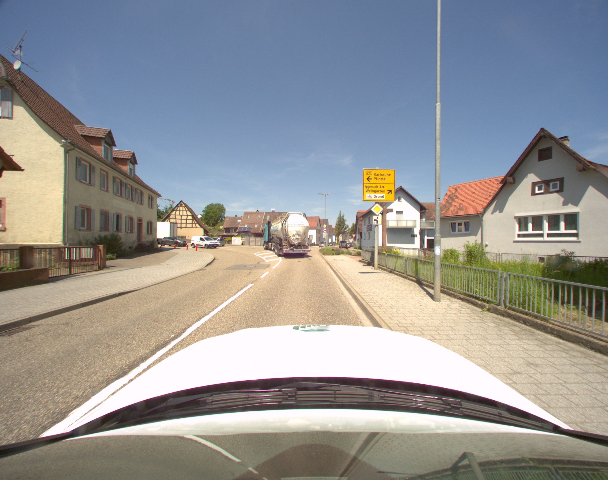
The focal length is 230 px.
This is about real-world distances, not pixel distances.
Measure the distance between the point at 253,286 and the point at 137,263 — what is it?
464 inches

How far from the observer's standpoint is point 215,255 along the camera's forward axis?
911 inches

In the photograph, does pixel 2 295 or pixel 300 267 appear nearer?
pixel 2 295

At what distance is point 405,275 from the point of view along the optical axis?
8.07 m

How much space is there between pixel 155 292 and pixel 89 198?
14555mm

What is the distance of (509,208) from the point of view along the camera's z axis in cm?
1668

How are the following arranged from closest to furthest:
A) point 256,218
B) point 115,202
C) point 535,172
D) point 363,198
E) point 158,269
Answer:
1. point 363,198
2. point 158,269
3. point 535,172
4. point 115,202
5. point 256,218

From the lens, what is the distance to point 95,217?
1663cm

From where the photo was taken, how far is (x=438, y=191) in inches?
202

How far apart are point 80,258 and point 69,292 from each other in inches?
370

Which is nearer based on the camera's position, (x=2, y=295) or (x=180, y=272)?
(x=2, y=295)

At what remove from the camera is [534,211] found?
608 inches

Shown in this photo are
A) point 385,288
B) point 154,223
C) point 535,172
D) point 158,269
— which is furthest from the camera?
point 154,223

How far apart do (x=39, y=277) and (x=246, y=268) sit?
7.63 m

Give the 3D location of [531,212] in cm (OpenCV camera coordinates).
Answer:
(1526, -176, 1556)

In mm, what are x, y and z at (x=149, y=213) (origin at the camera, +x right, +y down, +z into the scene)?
(-19278, -3051, 27632)

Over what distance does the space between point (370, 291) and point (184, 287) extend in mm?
6108

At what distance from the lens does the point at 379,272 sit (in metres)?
9.61

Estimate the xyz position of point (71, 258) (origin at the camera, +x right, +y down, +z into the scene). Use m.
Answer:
(-11.21, 0.92, 10.78)

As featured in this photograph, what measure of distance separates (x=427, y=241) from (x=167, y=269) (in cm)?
3087

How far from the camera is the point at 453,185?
22.4 metres

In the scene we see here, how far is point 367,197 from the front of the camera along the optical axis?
10540mm

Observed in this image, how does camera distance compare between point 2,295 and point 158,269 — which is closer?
point 2,295
